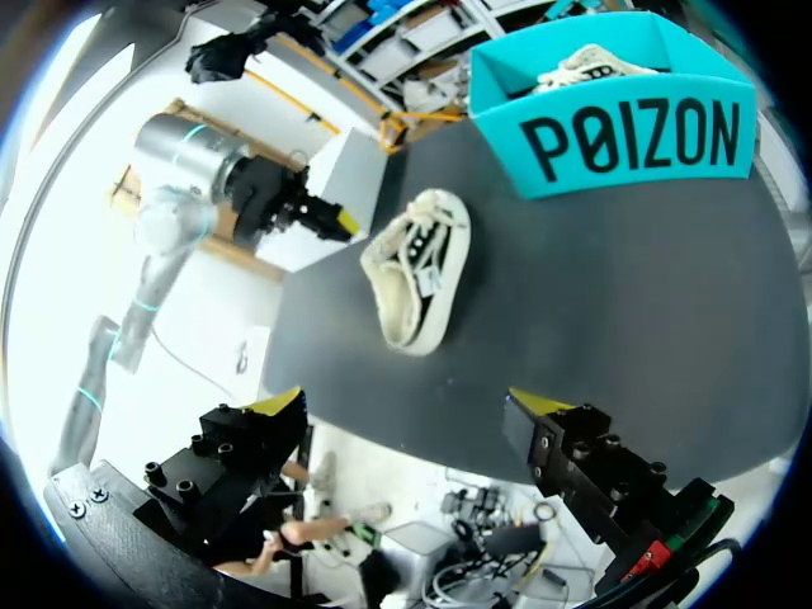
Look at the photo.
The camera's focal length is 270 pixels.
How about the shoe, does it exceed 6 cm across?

yep

